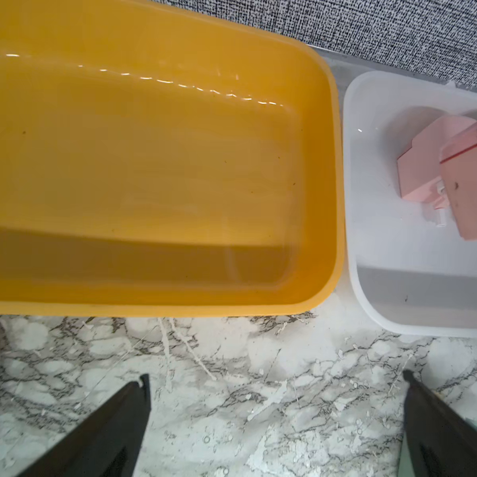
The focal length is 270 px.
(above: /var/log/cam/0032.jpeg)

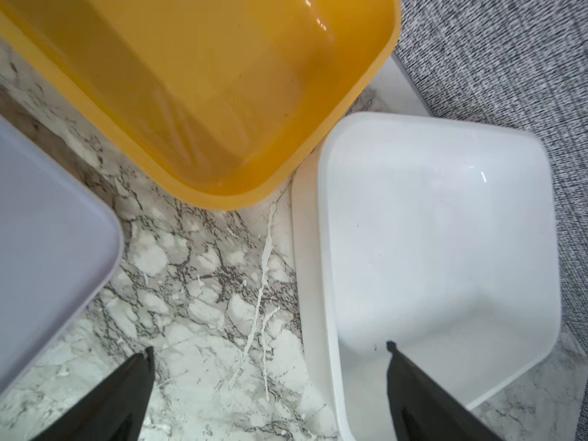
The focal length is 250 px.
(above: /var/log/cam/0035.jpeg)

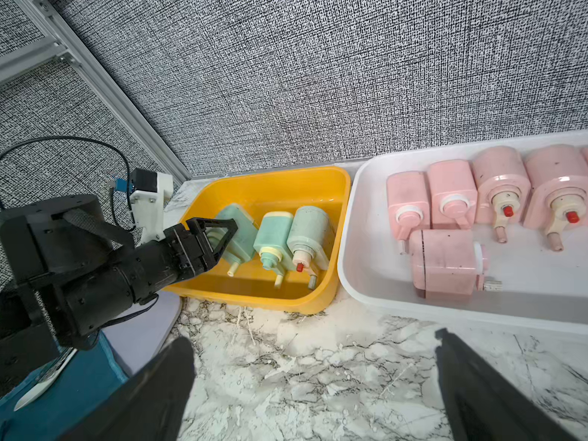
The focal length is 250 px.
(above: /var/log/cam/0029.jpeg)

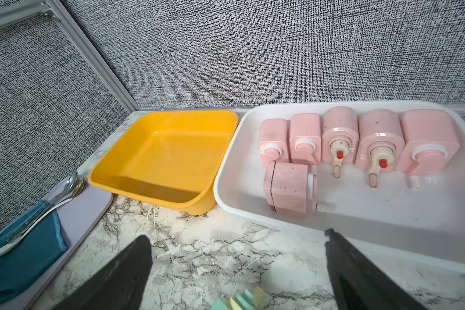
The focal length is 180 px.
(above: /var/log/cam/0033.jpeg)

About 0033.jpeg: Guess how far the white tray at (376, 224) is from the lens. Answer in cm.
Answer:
27.0 cm.
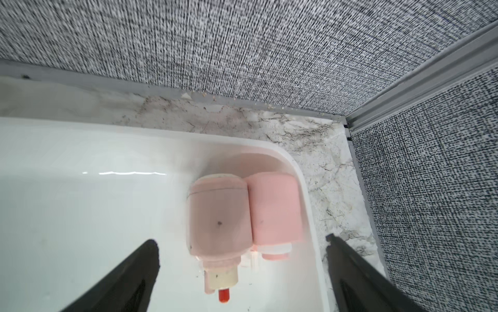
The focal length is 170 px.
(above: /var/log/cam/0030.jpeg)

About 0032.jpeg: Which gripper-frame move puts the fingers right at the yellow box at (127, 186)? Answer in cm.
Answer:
13.7 cm to the left, 1.8 cm up and 19.0 cm forward.
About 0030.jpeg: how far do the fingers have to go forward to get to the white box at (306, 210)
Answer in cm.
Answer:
8.0 cm.
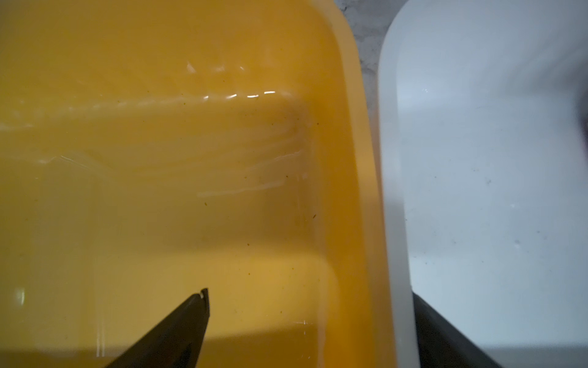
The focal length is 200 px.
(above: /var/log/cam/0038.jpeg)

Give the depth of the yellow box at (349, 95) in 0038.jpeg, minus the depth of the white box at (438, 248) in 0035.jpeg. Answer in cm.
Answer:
-23.3 cm.
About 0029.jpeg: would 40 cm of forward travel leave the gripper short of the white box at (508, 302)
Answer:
Nope.
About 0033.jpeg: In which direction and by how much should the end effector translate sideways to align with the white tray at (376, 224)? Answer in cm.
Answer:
20.7 cm to the right.
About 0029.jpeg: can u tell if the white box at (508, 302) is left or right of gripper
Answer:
Right.
